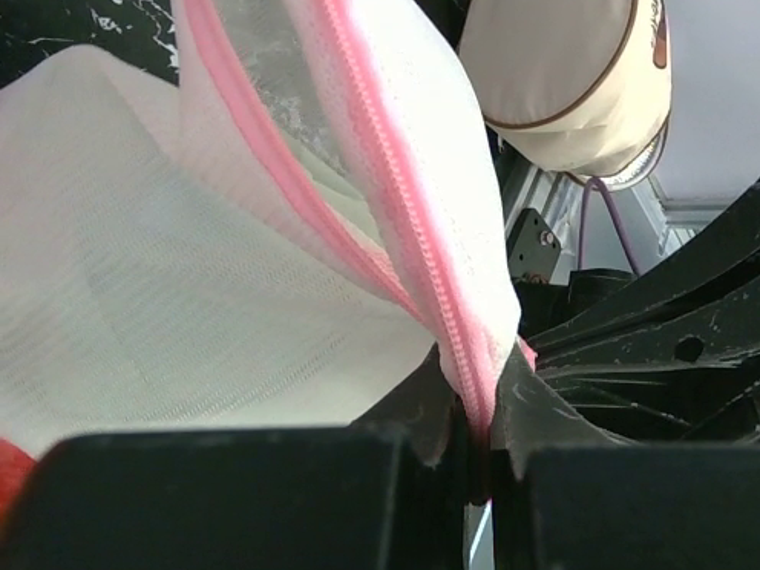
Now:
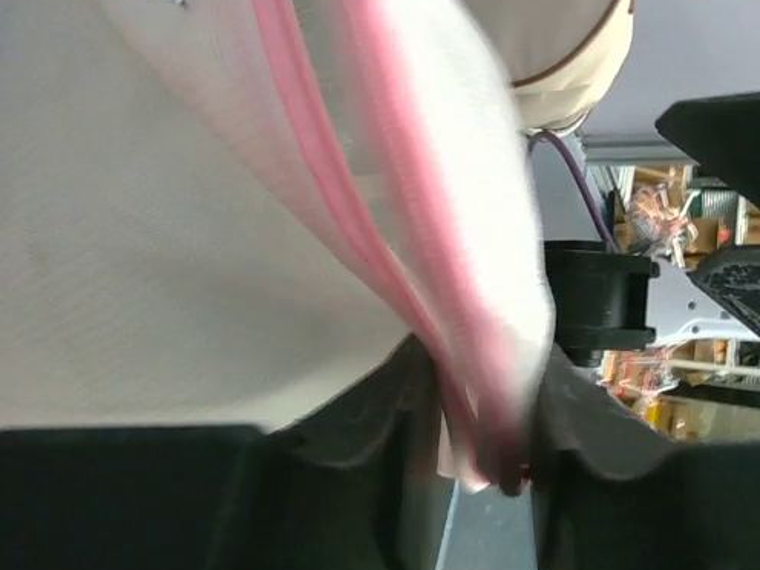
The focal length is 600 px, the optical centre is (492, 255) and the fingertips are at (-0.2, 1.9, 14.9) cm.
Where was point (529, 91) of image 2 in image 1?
[553, 129]
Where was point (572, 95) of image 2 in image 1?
[594, 134]
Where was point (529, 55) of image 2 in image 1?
[550, 98]
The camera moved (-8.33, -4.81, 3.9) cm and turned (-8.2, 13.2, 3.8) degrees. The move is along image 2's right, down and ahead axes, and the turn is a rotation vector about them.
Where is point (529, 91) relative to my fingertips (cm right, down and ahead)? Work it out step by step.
Match in image 1: (553, 129)
Lens distortion: small
Corrected for the turn = (553, 129) rotated by (8.2, -13.2, -3.8) degrees = (402, 35)
Parallax in x = 402 - 529 = -127 px
Pixels from centre = 402 - 492 = -90 px
Depth = (focal length · move right - pixels from centre · move ahead) / parallax = (600 · (-8.33) - (-90) · 3.9) / (-127) = (-4998 - (-351)) / (-127) = -4647 / (-127) = 36.6 cm
Right of the camera = (x - centre x) · depth / focal length = (529 - 492) · 36.6 / 600 = 2.3 cm
Down from the camera = (y - centre y) · depth / focal length = (91 - 255) · 36.6 / 600 = -10.0 cm
From the fingertips = (right, down, depth) - fingertips = (2.3, -10.0, 36.6) - (-0.2, 1.9, 14.9) = (2.5, -11.9, 21.7) cm
Would closing now pinch that exact spot? no
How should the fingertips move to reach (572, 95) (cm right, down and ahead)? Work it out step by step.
Match in image 1: (594, 134)
Lens distortion: small
Corrected for the turn = (594, 134) rotated by (8.2, -13.2, -3.8) degrees = (445, 41)
Parallax in x = 445 - 572 = -127 px
Pixels from centre = 445 - 492 = -47 px
Depth = (focal length · move right - pixels from centre · move ahead) / parallax = (600 · (-8.33) - (-47) · 3.9) / (-127) = (-4998 - (-183.3)) / (-127) = -4814.7 / (-127) = 37.9 cm
Right of the camera = (x - centre x) · depth / focal length = (572 - 492) · 37.9 / 600 = 5.1 cm
Down from the camera = (y - centre y) · depth / focal length = (95 - 255) · 37.9 / 600 = -10.1 cm
From the fingertips = (right, down, depth) - fingertips = (5.1, -10.1, 37.9) - (-0.2, 1.9, 14.9) = (5.3, -12.0, 23.0) cm
Would closing now pinch that exact spot? no
